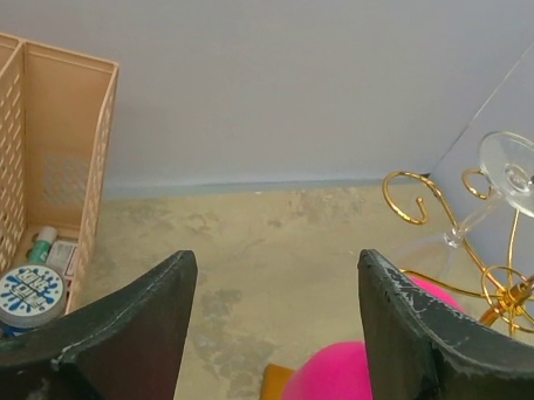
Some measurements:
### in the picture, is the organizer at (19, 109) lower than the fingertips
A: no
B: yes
A: no

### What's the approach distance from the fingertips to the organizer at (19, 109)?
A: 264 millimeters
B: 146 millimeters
A: 264 millimeters

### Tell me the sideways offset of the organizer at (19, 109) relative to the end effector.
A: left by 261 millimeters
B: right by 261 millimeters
A: left by 261 millimeters

